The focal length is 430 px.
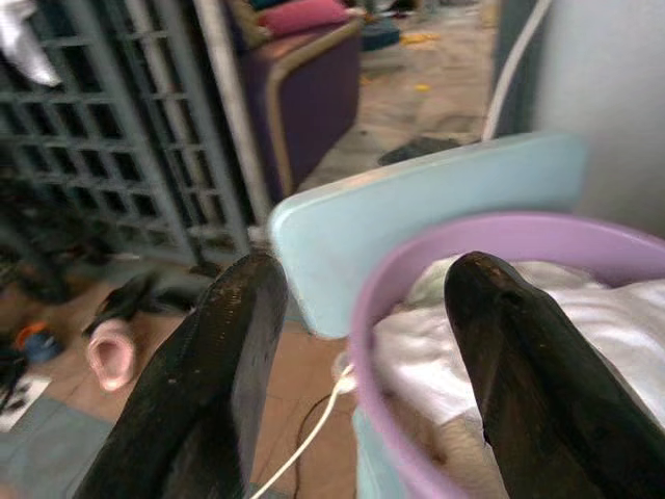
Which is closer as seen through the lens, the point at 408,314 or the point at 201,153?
the point at 408,314

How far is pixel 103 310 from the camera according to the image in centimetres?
116.7

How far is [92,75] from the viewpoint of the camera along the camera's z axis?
41.40 inches

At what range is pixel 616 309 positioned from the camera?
334 mm

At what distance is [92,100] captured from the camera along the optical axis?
1065 mm

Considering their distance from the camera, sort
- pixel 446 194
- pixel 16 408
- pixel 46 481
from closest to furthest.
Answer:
pixel 446 194 < pixel 46 481 < pixel 16 408

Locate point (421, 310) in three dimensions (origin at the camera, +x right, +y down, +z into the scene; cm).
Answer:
(8.2, 5.9, 39.7)

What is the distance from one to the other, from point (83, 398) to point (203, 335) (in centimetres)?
116.0

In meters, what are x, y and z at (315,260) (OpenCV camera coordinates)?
(-0.020, 0.013, 0.442)

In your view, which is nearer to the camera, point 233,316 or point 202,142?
point 233,316

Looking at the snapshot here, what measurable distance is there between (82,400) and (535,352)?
1.182 metres

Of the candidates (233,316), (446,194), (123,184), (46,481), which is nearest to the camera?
(233,316)

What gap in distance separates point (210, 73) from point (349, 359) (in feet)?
3.176

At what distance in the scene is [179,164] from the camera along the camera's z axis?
3.735ft

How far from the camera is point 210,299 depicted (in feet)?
0.239

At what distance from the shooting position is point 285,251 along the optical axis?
0.429 metres

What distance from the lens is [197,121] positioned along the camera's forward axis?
1.013 metres

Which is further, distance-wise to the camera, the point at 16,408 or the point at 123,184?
the point at 123,184

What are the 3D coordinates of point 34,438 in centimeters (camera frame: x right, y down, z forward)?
(-67.3, 42.8, 95.0)

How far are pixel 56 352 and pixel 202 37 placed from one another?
89.4 centimetres

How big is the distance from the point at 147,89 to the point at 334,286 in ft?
2.758

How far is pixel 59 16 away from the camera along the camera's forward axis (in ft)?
3.164

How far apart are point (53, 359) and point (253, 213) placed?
665 mm
